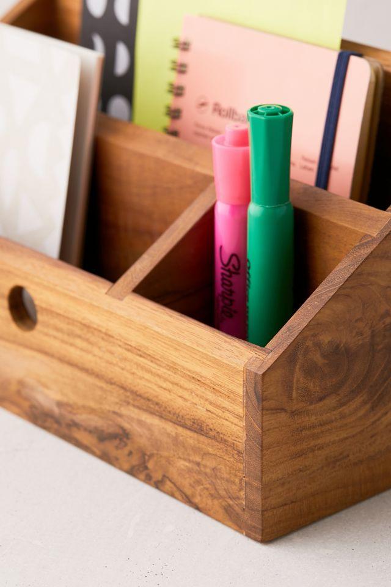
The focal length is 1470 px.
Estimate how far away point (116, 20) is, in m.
0.83
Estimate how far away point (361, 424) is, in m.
0.69
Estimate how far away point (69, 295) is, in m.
0.71
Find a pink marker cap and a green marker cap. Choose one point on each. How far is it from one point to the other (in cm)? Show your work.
Pink marker cap: at (232, 165), depth ≈ 69.1 cm
Green marker cap: at (270, 153), depth ≈ 66.6 cm
Gap in the image plane ≈ 1.7 cm
Depth gap = 69.1 − 66.6 = 2.5 cm
Total distance = √(gap in the image plane² + depth gap²) = √(1.7² + 2.5²) = 3.0 cm
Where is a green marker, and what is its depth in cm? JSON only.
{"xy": [269, 223], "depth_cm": 68.4}
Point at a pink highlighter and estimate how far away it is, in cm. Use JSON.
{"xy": [230, 228], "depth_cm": 70.7}
